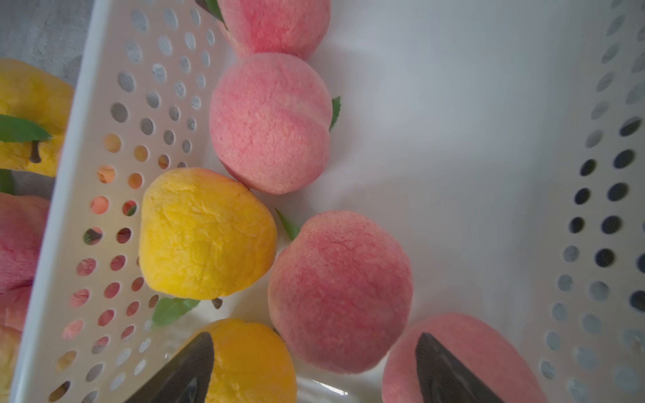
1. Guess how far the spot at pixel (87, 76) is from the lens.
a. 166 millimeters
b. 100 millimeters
b. 100 millimeters
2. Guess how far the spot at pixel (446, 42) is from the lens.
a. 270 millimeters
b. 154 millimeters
b. 154 millimeters
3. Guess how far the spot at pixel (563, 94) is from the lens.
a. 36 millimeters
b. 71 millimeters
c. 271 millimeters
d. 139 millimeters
d. 139 millimeters
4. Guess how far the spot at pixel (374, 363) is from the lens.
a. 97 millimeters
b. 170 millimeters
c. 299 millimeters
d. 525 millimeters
a. 97 millimeters
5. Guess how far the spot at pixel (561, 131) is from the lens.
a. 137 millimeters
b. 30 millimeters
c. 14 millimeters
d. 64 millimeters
a. 137 millimeters
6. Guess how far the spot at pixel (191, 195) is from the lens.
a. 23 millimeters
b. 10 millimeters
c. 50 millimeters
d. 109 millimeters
d. 109 millimeters
